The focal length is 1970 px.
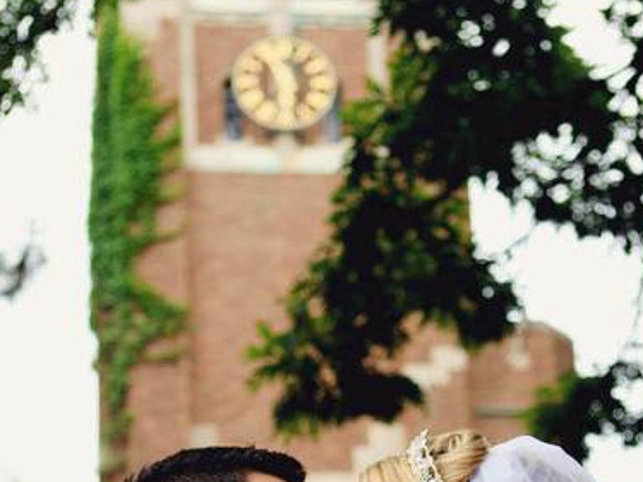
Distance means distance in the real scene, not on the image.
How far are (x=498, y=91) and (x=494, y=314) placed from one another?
1576 mm

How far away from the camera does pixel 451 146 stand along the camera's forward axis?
10.9m

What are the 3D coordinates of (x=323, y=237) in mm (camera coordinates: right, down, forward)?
(29, -57, 32910)

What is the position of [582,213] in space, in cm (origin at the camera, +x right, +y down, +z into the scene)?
(143, -15, 1082)

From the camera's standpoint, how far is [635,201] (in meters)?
10.6

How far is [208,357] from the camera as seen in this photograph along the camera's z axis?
31778 millimetres

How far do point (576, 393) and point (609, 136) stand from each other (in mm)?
1643

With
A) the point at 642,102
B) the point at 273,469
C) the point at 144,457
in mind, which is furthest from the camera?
the point at 144,457

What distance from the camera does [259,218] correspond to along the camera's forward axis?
106 ft

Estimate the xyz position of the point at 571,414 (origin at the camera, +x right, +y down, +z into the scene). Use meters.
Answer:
(1.44, 0.99, 11.28)

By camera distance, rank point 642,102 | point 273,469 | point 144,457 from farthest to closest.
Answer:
point 144,457
point 642,102
point 273,469

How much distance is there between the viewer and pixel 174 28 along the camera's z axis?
33.1 m

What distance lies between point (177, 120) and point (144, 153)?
792mm

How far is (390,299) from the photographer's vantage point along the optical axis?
12.0 metres

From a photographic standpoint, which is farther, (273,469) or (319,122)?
(319,122)

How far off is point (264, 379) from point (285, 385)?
0.15 m

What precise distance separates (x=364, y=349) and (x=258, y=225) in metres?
20.6

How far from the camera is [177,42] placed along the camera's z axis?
1300 inches

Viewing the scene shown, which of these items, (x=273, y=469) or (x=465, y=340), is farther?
(x=465, y=340)

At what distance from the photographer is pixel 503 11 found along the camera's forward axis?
424 inches

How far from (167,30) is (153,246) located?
3747 mm

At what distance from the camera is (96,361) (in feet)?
104

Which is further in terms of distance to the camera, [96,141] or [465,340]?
[96,141]
